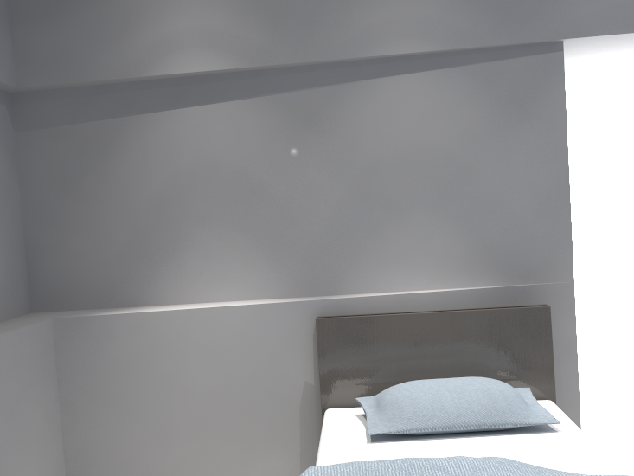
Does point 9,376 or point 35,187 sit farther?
point 35,187

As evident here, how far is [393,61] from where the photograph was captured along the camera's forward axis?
363 cm

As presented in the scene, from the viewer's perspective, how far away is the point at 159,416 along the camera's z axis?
3531 millimetres

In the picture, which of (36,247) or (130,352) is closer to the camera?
(130,352)

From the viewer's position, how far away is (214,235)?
371 centimetres

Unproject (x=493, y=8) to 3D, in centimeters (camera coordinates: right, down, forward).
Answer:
(79, -104, 356)

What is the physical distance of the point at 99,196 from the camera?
12.3 feet

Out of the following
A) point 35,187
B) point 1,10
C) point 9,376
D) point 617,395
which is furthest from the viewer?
point 617,395

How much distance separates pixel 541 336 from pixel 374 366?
74cm

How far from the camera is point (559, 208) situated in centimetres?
362

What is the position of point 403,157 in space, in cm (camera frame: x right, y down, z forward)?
(40, -37, 365)

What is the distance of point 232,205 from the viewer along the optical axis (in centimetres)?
370

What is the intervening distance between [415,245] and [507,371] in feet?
2.32

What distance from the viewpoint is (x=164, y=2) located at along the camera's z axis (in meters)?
3.59

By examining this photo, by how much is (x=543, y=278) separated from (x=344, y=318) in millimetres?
956

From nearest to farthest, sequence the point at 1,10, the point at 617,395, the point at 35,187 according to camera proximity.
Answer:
the point at 1,10
the point at 35,187
the point at 617,395

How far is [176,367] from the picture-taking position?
353 cm

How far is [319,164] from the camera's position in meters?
3.67

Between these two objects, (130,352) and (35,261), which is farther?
(35,261)

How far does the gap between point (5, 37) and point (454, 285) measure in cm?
240

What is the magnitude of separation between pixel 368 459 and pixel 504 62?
1.95 metres

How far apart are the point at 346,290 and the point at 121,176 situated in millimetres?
1230

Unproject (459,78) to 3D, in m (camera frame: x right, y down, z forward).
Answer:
(0.66, -0.74, 3.62)
